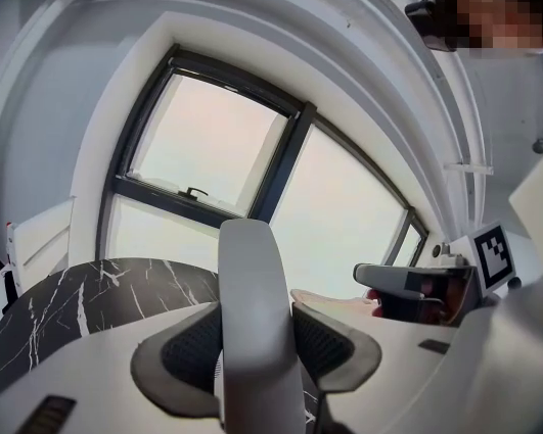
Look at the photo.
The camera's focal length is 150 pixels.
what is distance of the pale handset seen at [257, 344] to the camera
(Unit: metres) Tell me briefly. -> Around 0.077 meters.
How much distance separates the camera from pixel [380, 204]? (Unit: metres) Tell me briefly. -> Roughly 1.370 meters.
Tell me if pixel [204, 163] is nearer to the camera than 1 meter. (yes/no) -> yes
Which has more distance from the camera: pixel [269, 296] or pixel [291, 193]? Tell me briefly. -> Pixel [291, 193] is more distant.
